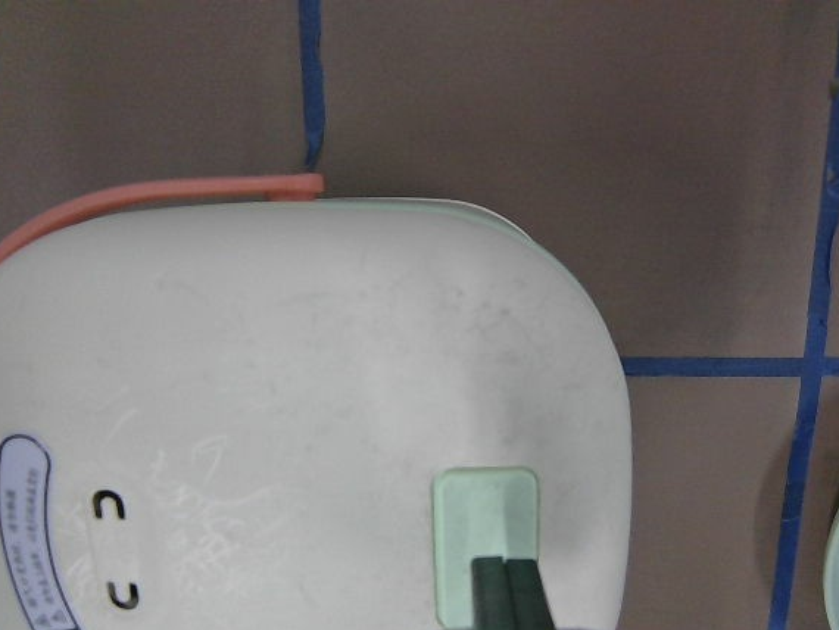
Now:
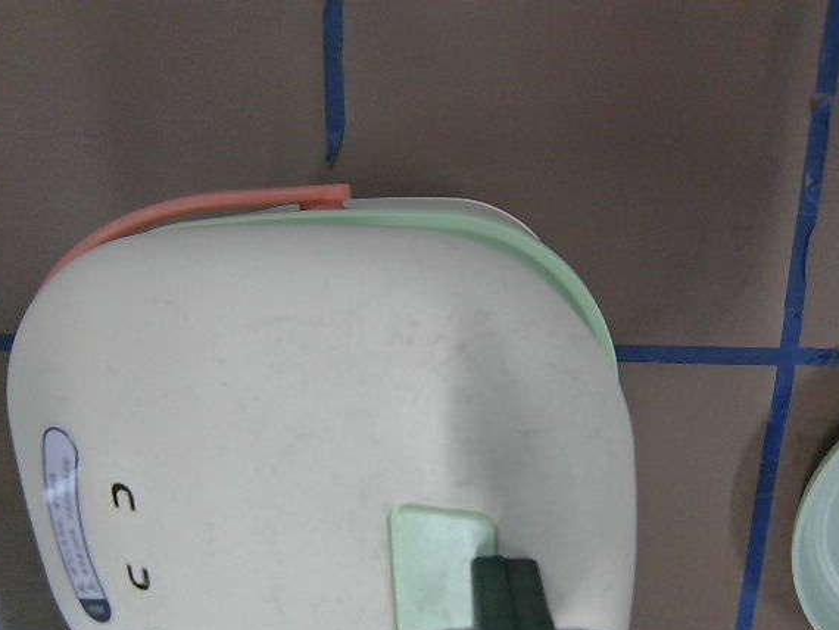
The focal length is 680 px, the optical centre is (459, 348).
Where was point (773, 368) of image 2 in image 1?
[797, 380]
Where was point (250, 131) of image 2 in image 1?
[224, 134]
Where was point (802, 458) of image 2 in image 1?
[832, 478]
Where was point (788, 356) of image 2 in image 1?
[813, 367]
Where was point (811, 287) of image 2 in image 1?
[836, 290]
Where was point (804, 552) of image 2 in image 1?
[837, 582]
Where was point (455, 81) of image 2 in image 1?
[442, 75]
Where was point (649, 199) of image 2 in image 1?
[656, 198]
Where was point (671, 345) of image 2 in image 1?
[685, 356]
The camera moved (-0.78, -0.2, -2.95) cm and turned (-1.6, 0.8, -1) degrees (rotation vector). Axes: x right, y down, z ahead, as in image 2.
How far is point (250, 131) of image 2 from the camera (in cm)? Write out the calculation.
Match in image 1: (224, 134)
Lens distortion: small
Without the rotation = (224, 134) rotated by (1.6, -0.8, 1) degrees = (215, 108)
Parallax in x = 215 - 250 = -35 px
Pixels from centre = 215 - 459 = -244 px
Depth = (focal length * move right - pixels from centre * move ahead) / parallax = (680 * (-0.78) - (-244) * (-2.95)) / (-35) = (-530.4 - 719.8) / (-35) = -1250.2 / (-35) = 35.7 cm
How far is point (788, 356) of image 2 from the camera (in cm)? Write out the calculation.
Match in image 1: (813, 367)
Lens distortion: small
Without the rotation = (813, 367) rotated by (1.6, -0.8, 1) degrees = (801, 354)
Parallax in x = 801 - 788 = 13 px
Pixels from centre = 801 - 459 = 342 px
Depth = (focal length * move right - pixels from centre * move ahead) / parallax = (680 * (-0.78) - 342 * (-2.95)) / 13 = (-530.4 - (-1008.9)) / 13 = 478.5 / 13 = 36.8 cm
